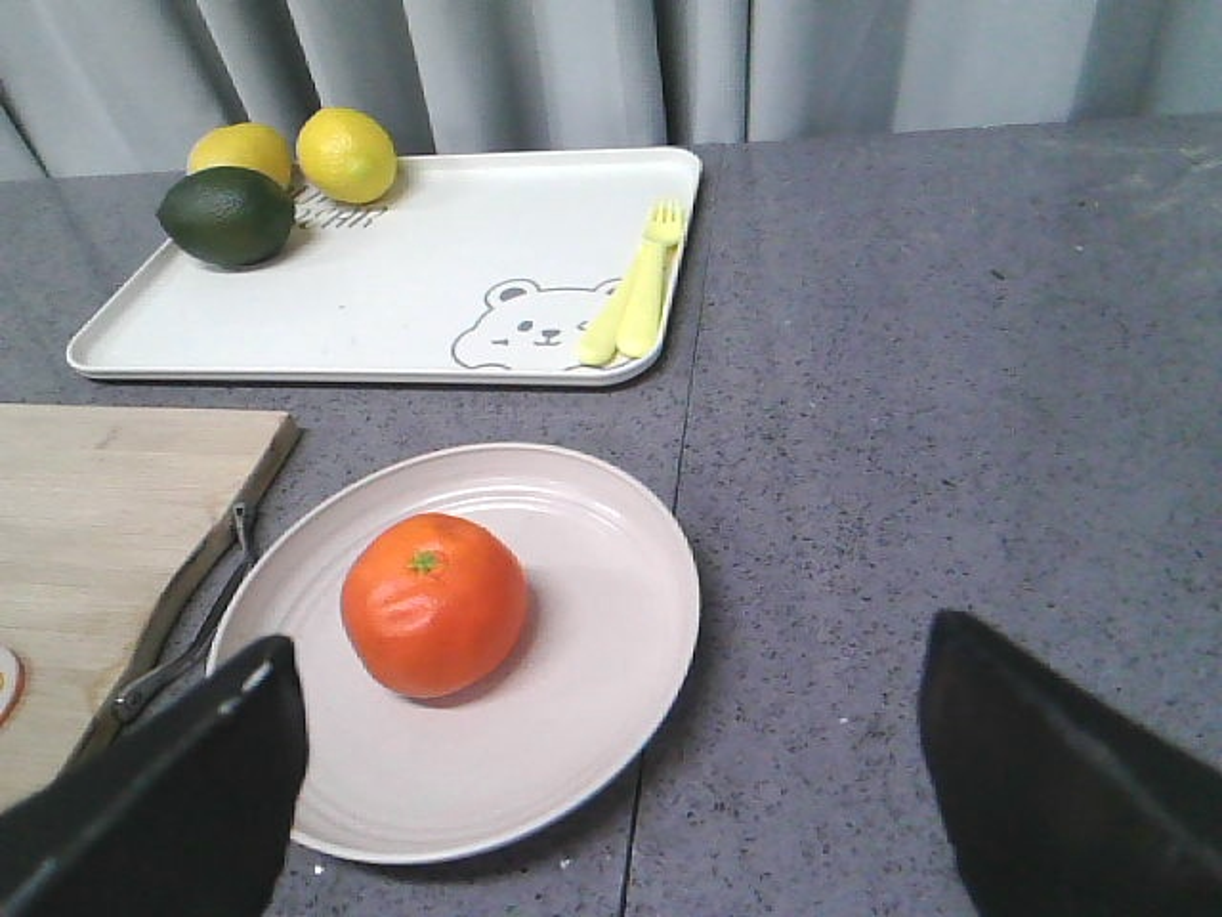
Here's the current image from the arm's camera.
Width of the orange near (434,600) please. about 6.8 cm
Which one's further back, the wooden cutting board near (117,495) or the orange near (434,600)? the wooden cutting board
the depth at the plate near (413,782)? about 35.3 cm
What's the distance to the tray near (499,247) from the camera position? about 63.7 cm
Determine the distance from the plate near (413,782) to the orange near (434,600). about 6.9 cm
